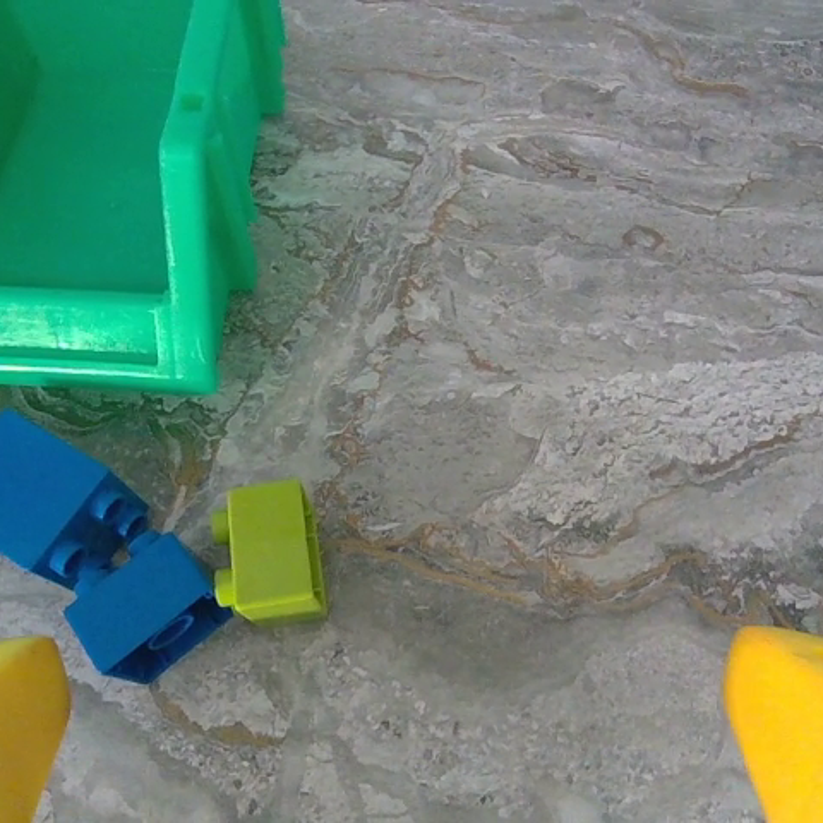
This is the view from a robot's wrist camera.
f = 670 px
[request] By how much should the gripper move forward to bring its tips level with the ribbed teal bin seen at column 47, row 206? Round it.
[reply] 0.20m
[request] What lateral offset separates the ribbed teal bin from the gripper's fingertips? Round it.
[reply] 0.13m left
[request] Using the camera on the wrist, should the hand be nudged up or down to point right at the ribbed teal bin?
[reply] up
